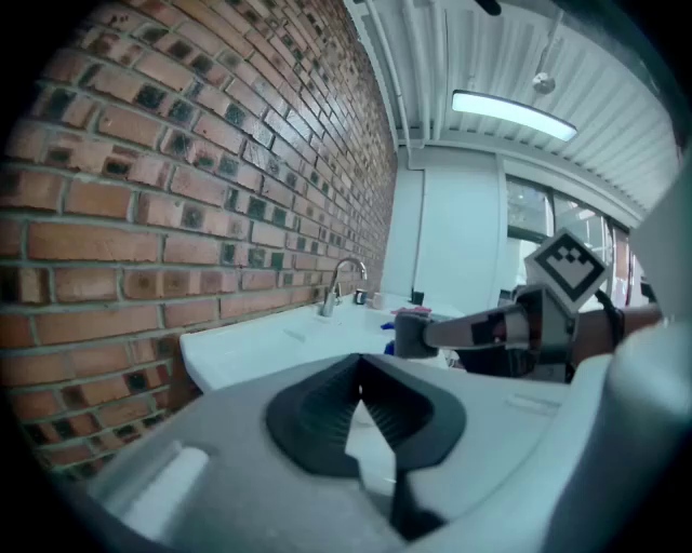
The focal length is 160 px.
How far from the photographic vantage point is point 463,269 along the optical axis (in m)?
1.66

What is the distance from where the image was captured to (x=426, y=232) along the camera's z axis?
1.76 meters

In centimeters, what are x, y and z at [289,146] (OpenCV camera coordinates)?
(-18.7, -37.2, 38.3)

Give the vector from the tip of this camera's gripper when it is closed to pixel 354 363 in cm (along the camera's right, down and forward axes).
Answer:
(-0.8, 0.3, -1.5)

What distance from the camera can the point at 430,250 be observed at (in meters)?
1.76

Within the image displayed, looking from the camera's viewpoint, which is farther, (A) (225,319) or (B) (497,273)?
(B) (497,273)

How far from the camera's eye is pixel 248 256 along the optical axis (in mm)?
358

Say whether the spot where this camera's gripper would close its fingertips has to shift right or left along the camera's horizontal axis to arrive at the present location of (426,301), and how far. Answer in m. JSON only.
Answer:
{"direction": "right", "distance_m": 0.791}

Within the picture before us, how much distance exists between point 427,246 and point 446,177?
3.028ft

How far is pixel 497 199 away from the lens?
1504 millimetres

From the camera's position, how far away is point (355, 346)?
0.59 m

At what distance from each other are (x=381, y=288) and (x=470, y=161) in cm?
203.5

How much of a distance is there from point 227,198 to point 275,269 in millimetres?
230

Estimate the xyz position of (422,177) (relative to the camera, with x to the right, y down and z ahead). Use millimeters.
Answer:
(848, -1196, 1758)

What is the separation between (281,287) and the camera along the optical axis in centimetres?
48.5

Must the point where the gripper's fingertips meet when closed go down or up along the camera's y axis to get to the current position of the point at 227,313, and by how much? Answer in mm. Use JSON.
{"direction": "down", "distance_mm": 41}

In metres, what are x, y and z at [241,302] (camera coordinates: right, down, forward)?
(-0.281, 0.073, 0.359)

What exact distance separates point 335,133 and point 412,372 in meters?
0.82

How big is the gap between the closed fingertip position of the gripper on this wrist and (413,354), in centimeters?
9.6

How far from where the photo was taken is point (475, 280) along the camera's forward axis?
1623mm

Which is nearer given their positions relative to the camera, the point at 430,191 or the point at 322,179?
the point at 322,179

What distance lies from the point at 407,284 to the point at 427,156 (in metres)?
1.68

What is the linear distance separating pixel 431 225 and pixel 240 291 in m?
1.93

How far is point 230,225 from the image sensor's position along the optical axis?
300 mm

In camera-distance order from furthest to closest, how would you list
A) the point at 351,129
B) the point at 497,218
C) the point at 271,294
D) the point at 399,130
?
the point at 399,130 > the point at 497,218 > the point at 351,129 > the point at 271,294

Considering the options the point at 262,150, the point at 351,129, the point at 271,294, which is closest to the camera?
the point at 262,150
